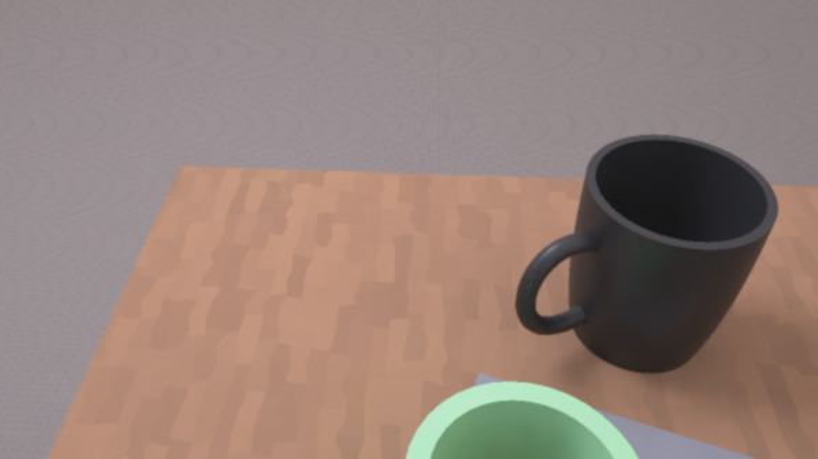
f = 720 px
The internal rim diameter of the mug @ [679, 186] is 76 mm.
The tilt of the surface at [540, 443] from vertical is 0°.
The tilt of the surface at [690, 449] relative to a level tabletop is 0°.
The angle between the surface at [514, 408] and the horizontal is 90°.
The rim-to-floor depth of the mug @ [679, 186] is 93 mm.
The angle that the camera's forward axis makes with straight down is 48°.
